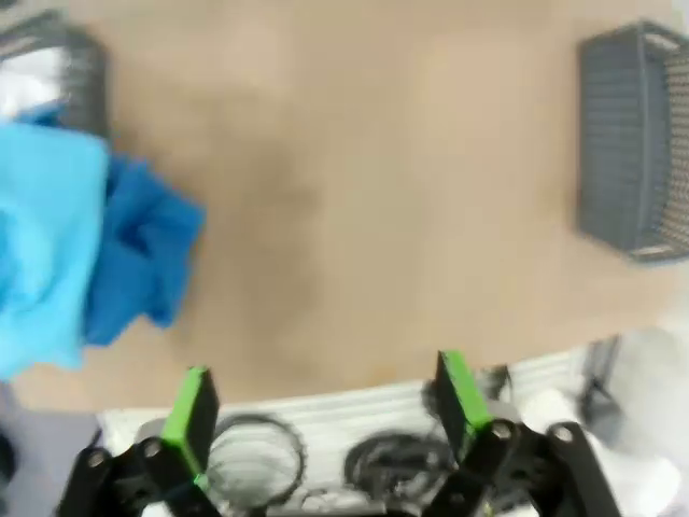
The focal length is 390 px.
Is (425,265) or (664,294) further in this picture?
(664,294)

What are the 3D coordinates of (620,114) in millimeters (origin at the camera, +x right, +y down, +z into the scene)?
(327, -183, 357)

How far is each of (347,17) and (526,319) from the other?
18.43 inches

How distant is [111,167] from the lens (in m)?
0.309

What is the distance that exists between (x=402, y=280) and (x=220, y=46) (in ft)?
1.154

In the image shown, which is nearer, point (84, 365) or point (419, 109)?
point (419, 109)

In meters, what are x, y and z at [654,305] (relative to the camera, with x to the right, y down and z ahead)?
(0.579, 0.068, 0.569)

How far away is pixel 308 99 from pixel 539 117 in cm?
29.5

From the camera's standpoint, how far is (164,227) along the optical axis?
364 millimetres

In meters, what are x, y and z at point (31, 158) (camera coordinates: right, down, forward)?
(-0.238, -0.084, 0.221)

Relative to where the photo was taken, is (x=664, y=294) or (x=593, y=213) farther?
(x=664, y=294)

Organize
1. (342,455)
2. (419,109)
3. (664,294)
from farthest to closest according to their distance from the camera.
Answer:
1. (342,455)
2. (664,294)
3. (419,109)

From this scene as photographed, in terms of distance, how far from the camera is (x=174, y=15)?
0.348m

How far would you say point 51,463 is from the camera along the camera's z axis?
152.4cm

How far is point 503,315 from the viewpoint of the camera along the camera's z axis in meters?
0.521

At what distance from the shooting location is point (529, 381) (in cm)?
75.3

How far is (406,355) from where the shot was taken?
0.520 m

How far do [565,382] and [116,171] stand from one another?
0.917m

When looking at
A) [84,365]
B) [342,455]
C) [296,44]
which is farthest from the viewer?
[342,455]

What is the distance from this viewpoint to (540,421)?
0.710 meters

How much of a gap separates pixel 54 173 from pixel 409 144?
36.2 cm

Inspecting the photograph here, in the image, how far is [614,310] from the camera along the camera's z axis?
55.4cm

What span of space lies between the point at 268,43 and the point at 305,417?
616 millimetres
